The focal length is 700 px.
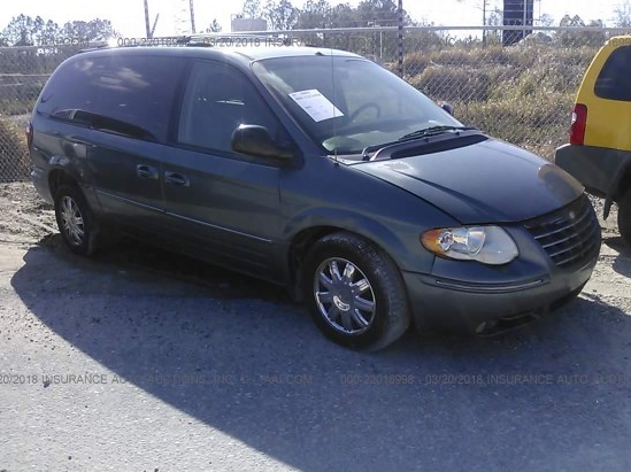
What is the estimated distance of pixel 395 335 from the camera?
411 cm

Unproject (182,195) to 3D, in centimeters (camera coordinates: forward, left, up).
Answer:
(506, 96, 29)

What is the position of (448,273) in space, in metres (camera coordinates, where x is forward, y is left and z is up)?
(3.80, -0.72, -0.21)

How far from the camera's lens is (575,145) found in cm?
616

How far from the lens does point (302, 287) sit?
14.7 feet

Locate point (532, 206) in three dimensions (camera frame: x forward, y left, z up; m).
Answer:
(4.05, -1.26, 0.17)

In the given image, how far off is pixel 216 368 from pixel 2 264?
311cm

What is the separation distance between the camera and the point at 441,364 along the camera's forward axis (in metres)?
4.13

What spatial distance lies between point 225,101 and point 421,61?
330 inches

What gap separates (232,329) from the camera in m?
4.74

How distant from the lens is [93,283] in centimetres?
572

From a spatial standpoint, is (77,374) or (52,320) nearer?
(77,374)

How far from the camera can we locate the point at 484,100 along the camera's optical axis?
11368 mm

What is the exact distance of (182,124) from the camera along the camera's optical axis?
5.10m

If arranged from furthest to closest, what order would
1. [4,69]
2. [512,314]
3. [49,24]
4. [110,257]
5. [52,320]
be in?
[49,24] > [4,69] > [110,257] > [52,320] > [512,314]

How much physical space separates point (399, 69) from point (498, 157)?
15.3 feet

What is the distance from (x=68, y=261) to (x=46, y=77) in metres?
5.08

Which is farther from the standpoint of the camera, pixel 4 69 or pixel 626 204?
pixel 4 69

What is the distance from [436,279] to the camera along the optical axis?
3825 mm

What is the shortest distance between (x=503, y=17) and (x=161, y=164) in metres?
12.8

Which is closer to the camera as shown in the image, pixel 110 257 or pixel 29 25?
pixel 110 257

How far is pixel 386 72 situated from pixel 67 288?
10.1ft

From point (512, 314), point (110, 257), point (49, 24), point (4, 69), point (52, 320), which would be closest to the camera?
point (512, 314)
